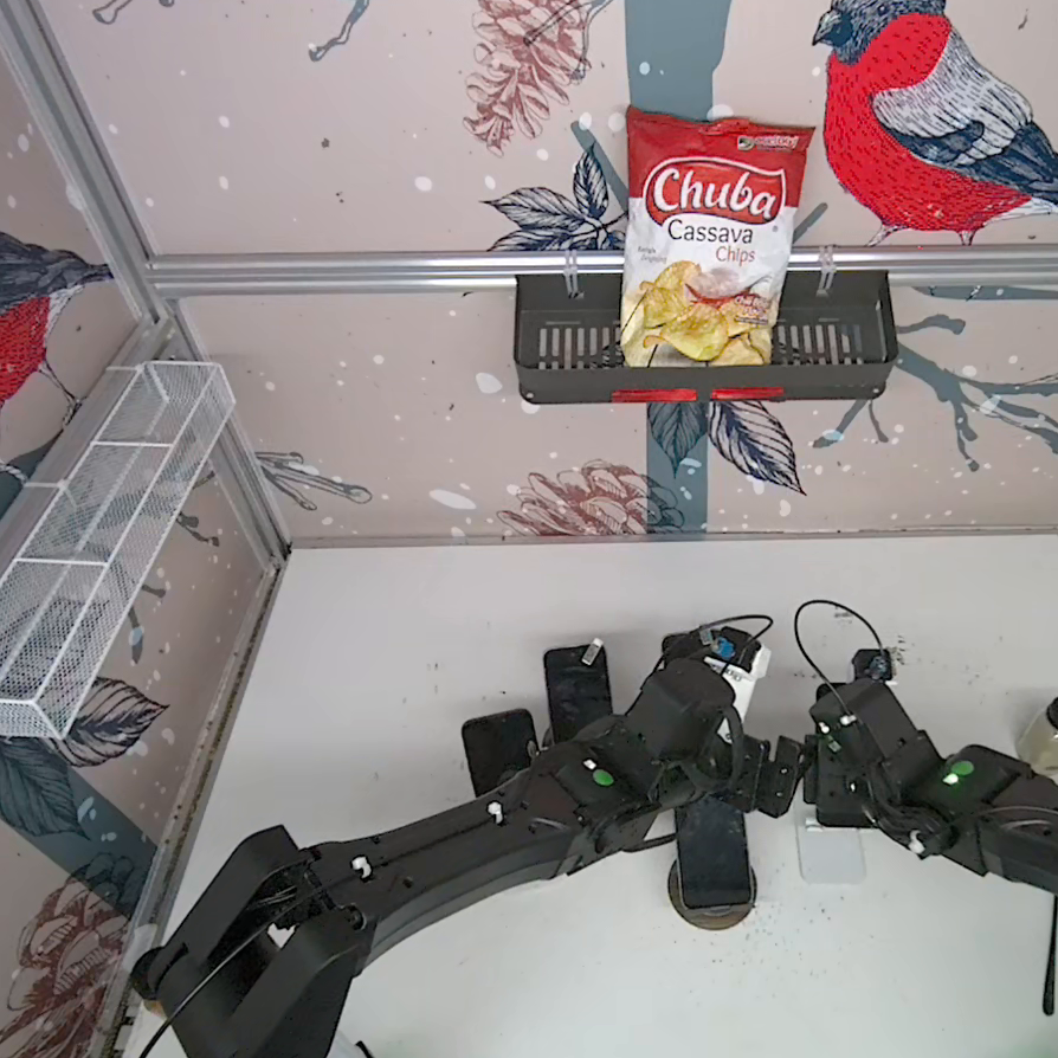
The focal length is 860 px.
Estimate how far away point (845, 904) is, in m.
0.895
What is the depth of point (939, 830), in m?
0.599
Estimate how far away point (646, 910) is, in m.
0.893
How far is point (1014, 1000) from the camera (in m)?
0.834
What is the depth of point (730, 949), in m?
0.867
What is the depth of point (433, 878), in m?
0.494
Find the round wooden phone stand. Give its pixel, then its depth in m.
(714, 918), 0.876 m
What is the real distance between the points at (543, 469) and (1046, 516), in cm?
73.2
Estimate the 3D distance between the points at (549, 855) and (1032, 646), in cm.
80.2
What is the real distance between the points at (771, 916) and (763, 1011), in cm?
9.0
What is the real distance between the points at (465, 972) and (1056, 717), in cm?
67.1
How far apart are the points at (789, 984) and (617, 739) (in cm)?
37.4
